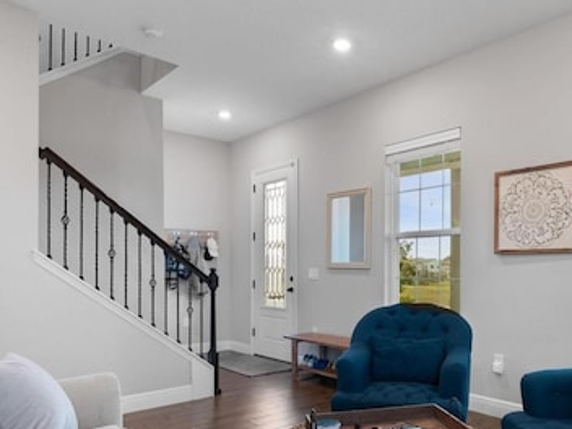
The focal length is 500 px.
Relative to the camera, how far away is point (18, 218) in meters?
3.87

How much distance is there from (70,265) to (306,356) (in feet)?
8.19

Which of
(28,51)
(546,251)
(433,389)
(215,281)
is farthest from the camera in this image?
(215,281)

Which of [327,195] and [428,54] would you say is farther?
[327,195]

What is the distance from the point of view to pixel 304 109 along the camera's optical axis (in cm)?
585

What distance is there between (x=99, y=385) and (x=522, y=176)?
3028mm

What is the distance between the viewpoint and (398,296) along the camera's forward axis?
15.2 feet

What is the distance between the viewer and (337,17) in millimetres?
3708

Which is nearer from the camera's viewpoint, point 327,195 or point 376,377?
point 376,377

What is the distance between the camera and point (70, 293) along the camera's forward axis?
3988 millimetres

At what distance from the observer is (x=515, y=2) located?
327cm

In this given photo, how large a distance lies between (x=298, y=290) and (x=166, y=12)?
10.4 feet

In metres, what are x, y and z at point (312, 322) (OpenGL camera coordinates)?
(0.32, -1.24, -5.60)

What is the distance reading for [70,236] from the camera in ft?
17.7

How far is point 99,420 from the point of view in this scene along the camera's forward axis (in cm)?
235

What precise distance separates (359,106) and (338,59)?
2.81 ft

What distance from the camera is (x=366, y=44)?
410 cm

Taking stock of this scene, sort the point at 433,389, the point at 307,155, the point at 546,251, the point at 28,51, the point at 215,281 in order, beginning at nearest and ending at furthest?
the point at 433,389, the point at 546,251, the point at 28,51, the point at 215,281, the point at 307,155

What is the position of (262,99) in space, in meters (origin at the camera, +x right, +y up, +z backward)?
(-0.20, 1.20, -5.59)

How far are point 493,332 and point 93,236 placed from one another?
159 inches

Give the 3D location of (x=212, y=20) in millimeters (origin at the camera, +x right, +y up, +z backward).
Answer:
(-497, 1399, -3964)

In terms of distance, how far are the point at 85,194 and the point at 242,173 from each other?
2.24 metres
